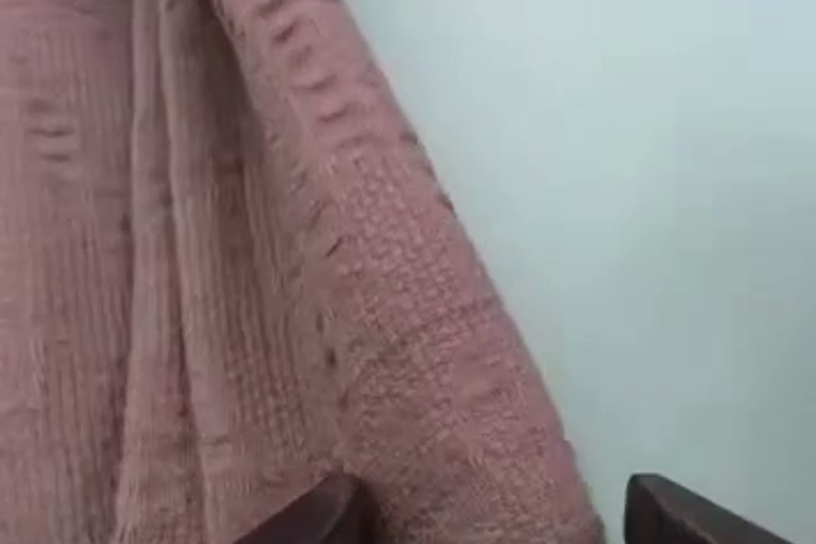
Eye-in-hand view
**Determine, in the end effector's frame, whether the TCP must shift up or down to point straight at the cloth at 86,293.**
Up.

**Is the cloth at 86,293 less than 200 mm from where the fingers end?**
Yes.

